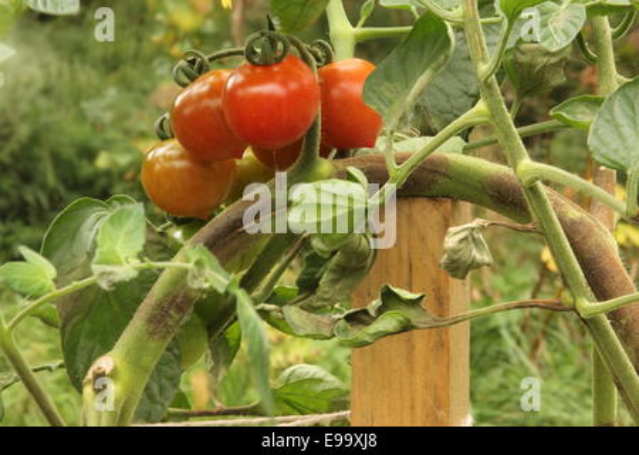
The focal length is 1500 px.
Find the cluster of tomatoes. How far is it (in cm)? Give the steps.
Pixel: (253, 128)
Opposite edges: (142, 179), (372, 68)
Size in the image = sqrt((372 - 142)**2 + (179 - 68)**2) = 255 px
Actual size ~ 10.9 cm
Distance from the camera = focal length * actual size / size in the image = 1500 * 10.9 / 255 = 64.1 cm
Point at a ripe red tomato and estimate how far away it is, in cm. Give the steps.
Pixel: (271, 103)
Opposite edges: (226, 118), (318, 86)
Size in the image = sqrt((318 - 226)**2 + (118 - 86)**2) = 97 px
Actual size ~ 4.0 cm
Distance from the camera = focal length * actual size / size in the image = 1500 * 4.0 / 97 = 61.9 cm
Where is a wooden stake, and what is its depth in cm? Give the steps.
Pixel: (422, 353)
Opposite edges: (408, 424), (428, 199)
Size in the image = sqrt((428 - 408)**2 + (424 - 199)**2) = 226 px
Actual size ~ 9.9 cm
Distance from the camera = focal length * actual size / size in the image = 1500 * 9.9 / 226 = 65.7 cm
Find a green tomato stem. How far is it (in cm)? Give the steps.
Pixel: (598, 366)
Opposite edges: (607, 16), (607, 425)
Size in the image = 425 - 16 = 409 px
Actual size ~ 18.8 cm
Distance from the camera = focal length * actual size / size in the image = 1500 * 18.8 / 409 = 68.9 cm
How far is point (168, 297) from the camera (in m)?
0.590
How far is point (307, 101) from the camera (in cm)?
61.4
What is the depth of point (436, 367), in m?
0.651
